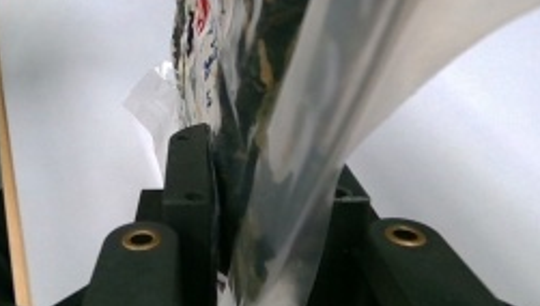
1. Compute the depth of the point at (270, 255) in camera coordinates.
7.7 centimetres
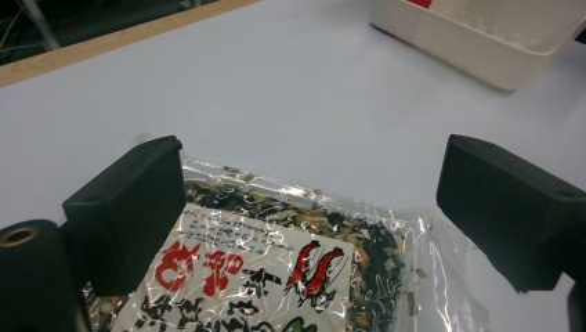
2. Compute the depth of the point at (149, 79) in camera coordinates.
30.9 centimetres
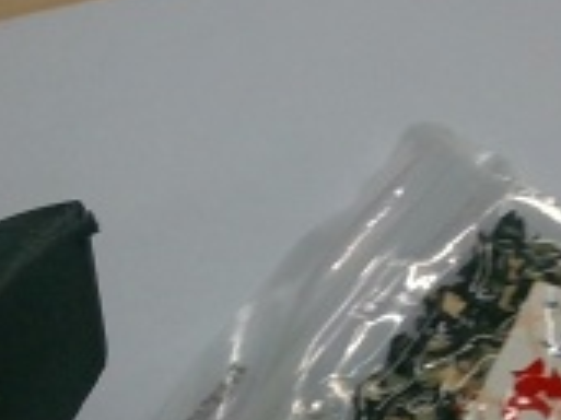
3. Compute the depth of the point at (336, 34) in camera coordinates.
33.0 centimetres
